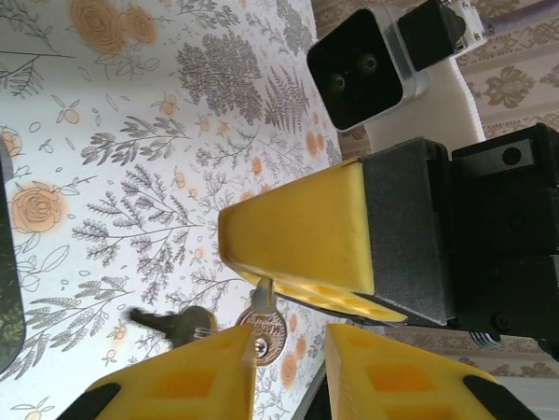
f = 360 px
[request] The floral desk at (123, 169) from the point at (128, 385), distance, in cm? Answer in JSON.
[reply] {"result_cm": 22.9}
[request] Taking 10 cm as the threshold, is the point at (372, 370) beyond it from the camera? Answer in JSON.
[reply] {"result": false}
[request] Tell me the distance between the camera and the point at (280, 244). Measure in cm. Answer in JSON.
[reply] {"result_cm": 9.4}
